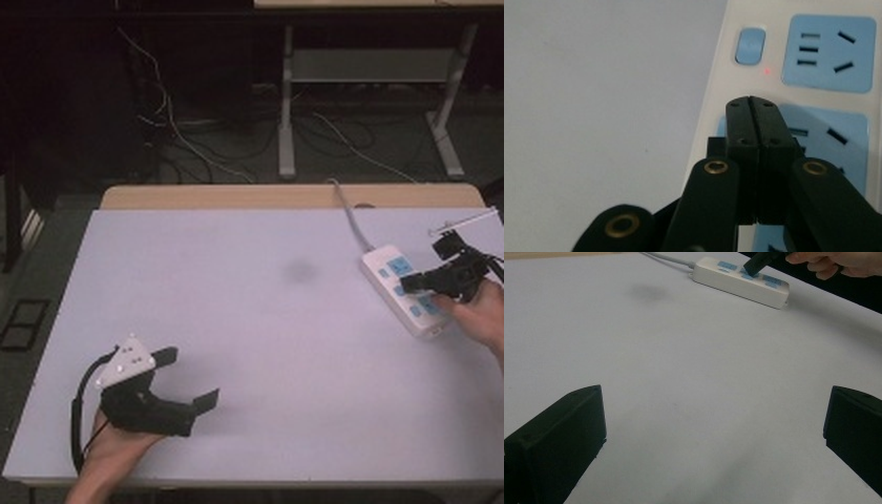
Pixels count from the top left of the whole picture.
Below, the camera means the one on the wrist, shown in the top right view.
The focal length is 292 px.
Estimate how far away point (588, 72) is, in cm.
18.0
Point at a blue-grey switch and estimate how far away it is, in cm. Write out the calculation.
Location: (751, 45)
Opposite edges: (738, 44), (762, 48)
Size in pixels = √((762 - 738)² + (48 - 44)²) = 24 px
Physical size ≈ 1.1 cm
Distance from the camera = focal length × physical size / size in pixels = 292 × 1.1 / 24 = 13.4 cm
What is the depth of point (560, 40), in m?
0.195
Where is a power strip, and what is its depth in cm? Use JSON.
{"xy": [809, 19], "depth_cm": 12.4}
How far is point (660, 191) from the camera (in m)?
0.144
